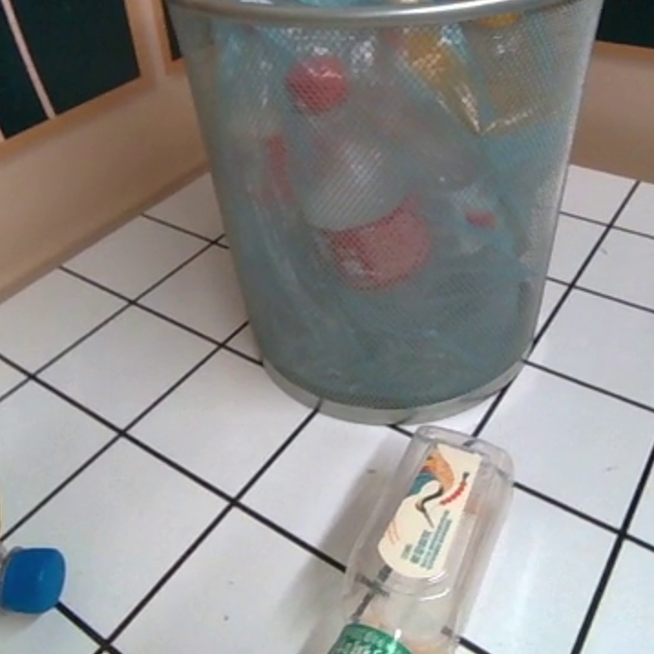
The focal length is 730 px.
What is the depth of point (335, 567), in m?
0.395
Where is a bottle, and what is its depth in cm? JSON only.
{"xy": [422, 548], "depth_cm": 33.8}
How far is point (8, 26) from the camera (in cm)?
59.4
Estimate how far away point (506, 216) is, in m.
0.407
